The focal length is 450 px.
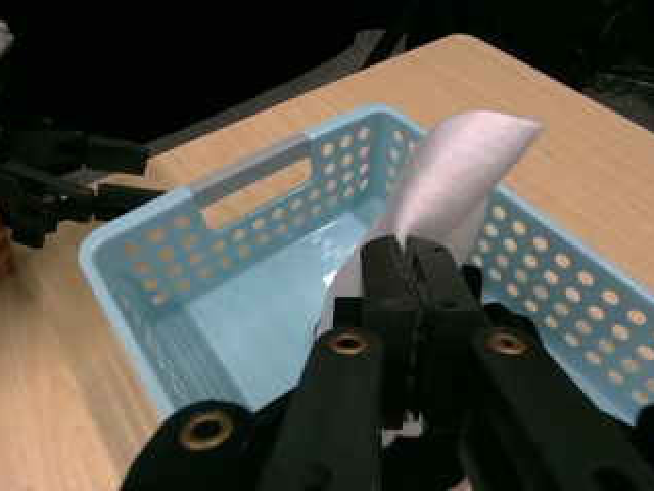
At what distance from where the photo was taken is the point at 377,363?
0.07m

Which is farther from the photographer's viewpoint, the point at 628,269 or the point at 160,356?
the point at 628,269

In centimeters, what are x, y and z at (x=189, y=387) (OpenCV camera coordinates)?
(-7.9, 8.2, 26.4)

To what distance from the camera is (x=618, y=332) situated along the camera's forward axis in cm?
22.4

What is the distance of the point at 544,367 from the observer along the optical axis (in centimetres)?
6.2

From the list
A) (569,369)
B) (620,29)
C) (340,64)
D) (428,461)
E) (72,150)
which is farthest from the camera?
(620,29)

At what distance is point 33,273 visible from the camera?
12.90 inches

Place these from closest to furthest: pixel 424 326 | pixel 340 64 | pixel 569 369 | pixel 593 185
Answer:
pixel 424 326, pixel 569 369, pixel 593 185, pixel 340 64

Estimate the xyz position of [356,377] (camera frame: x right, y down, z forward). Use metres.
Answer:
(0.004, 0.019, 0.063)

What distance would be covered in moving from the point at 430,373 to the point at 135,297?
228 mm

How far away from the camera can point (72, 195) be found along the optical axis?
0.26 m

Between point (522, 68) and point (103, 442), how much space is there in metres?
0.52

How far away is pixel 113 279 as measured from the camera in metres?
0.24

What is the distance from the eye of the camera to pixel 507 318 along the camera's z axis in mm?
258

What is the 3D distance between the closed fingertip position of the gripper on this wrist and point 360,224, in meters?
0.23

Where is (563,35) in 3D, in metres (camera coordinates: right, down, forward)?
(0.703, -0.625, 1.263)

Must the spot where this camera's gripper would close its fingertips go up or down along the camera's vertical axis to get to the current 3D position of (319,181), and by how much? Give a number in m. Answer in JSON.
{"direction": "up", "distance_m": 0.051}

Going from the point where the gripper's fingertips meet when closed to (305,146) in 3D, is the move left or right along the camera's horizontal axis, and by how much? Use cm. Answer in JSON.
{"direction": "left", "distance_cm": 3.1}

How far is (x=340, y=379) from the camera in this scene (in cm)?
6.3

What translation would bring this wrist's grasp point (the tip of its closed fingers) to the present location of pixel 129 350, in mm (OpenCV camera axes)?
(-101, 39, 84)

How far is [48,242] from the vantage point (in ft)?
1.13

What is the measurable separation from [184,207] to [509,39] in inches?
56.77

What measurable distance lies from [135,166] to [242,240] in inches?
4.73

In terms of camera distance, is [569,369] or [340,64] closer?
[569,369]

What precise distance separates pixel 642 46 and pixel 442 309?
203.0 cm

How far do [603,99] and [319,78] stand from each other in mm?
1041

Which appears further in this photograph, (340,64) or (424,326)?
(340,64)
